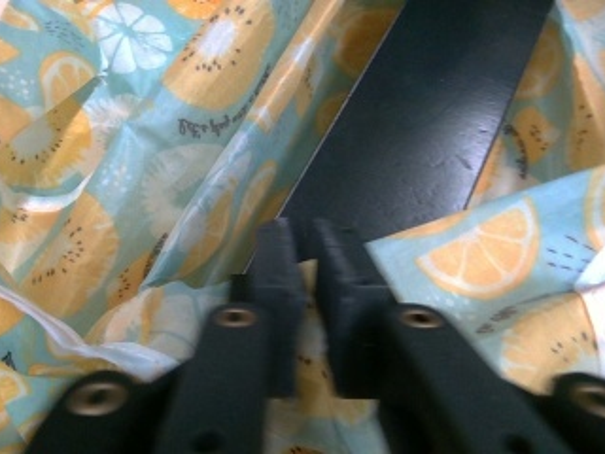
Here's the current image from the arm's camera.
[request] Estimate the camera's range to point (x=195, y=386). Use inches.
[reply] Around 2.0 in.
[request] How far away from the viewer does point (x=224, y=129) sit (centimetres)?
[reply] That's 15.7 cm.
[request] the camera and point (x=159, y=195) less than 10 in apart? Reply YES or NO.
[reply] YES
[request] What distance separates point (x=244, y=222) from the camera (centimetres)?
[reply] Maybe 16.4 cm.
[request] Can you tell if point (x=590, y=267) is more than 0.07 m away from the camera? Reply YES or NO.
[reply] YES
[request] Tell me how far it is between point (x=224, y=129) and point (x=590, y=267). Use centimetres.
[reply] 12.3 cm or so.
